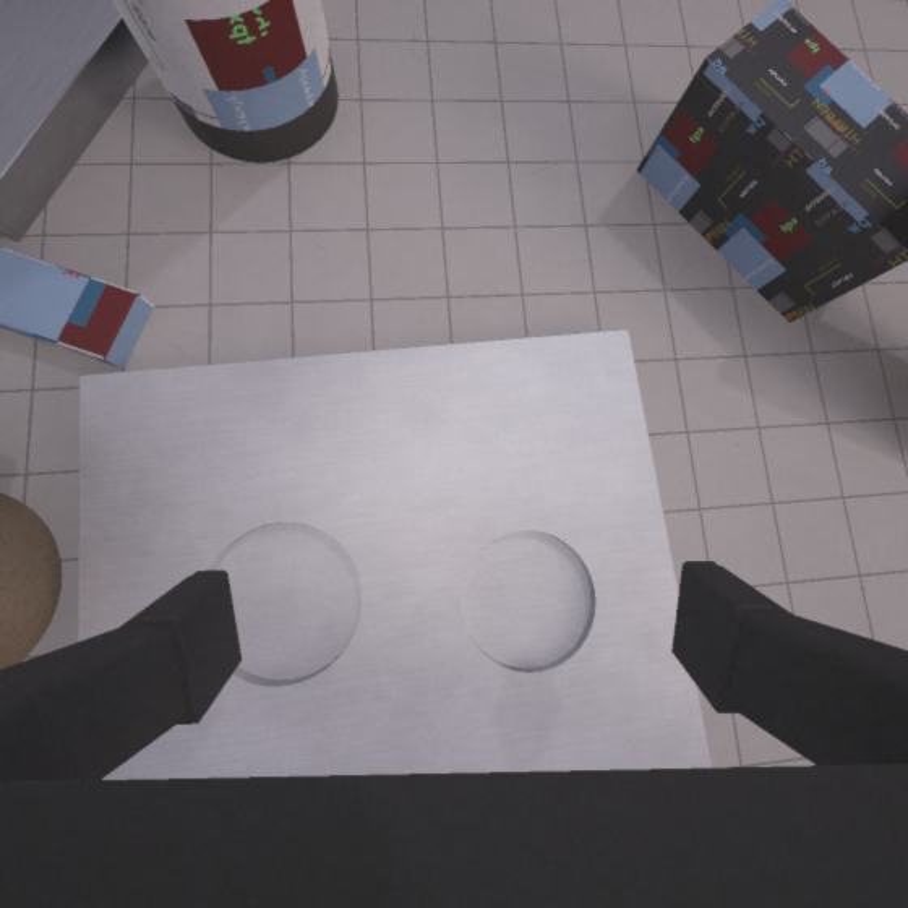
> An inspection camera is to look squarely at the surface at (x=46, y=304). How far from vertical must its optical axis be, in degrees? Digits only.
0
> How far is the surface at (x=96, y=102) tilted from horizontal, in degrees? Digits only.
90
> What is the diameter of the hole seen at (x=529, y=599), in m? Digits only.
0.05
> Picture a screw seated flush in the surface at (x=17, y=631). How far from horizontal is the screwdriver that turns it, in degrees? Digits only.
4
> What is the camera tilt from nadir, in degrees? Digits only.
10
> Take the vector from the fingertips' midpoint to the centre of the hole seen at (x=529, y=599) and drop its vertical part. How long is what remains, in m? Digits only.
0.03
